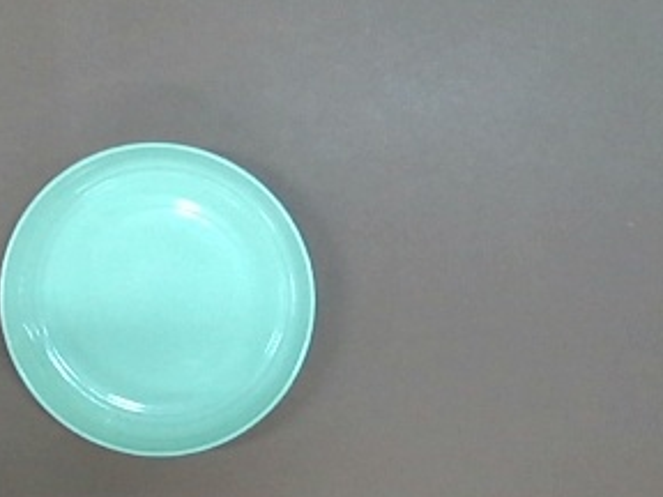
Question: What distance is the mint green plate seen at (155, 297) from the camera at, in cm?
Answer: 56.9 cm, roughly.

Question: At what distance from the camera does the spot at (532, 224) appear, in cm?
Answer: I'd say 59.2 cm.

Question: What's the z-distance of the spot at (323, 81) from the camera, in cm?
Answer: Maybe 57.6 cm.

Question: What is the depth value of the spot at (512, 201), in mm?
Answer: Depth: 590 mm.

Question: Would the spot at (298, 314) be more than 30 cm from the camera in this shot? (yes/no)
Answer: Yes.

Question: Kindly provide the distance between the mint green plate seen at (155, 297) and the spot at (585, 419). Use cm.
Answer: About 29.7 cm.

